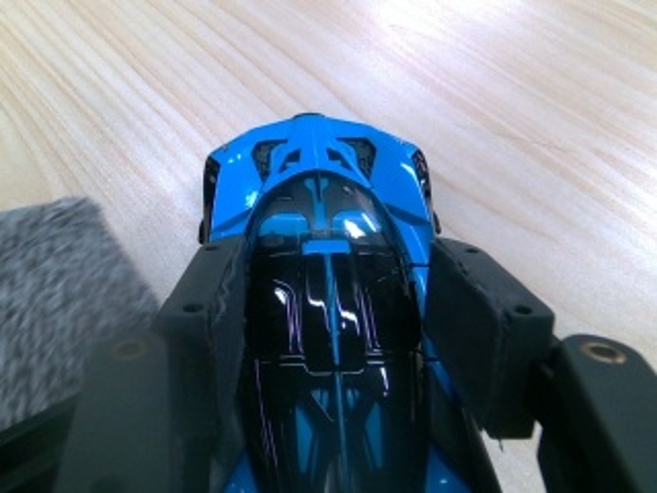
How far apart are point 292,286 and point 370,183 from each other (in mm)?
43

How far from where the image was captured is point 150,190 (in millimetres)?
150

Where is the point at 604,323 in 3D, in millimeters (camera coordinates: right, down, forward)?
(84, 24, 142)

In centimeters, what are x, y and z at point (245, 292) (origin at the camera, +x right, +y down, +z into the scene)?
(-1.7, 0.9, 9.0)

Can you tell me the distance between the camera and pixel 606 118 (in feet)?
0.610

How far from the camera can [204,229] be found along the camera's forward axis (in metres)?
0.110

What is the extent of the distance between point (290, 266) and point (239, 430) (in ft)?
0.106

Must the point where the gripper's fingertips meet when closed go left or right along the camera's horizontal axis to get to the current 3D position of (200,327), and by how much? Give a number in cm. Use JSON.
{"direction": "left", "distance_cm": 2.0}

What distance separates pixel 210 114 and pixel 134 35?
0.195ft

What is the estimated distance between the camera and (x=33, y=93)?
0.551ft

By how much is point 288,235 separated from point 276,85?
104 mm

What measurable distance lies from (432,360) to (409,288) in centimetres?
1.5

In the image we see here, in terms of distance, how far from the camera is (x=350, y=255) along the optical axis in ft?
0.296

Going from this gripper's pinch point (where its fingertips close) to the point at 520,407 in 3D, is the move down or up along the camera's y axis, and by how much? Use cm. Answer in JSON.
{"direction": "down", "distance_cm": 1.9}

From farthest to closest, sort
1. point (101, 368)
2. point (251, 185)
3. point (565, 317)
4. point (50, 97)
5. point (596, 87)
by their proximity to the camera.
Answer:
point (596, 87) → point (50, 97) → point (565, 317) → point (251, 185) → point (101, 368)

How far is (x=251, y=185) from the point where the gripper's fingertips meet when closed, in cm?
3.0

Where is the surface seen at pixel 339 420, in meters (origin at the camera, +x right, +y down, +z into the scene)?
(0.002, 0.030, 0.079)

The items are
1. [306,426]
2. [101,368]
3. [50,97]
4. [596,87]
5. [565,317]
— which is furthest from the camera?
[596,87]

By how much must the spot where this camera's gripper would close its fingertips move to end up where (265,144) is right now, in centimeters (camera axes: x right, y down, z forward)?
(-1.9, -3.6, 1.5)

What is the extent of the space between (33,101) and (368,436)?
0.175m

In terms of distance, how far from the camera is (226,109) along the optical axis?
17.2cm

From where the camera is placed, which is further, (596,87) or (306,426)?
(596,87)

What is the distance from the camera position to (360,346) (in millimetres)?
83

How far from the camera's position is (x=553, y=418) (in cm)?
6.7

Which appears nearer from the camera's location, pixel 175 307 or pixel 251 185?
pixel 175 307

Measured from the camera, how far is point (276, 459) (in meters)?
0.077

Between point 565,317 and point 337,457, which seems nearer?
point 337,457
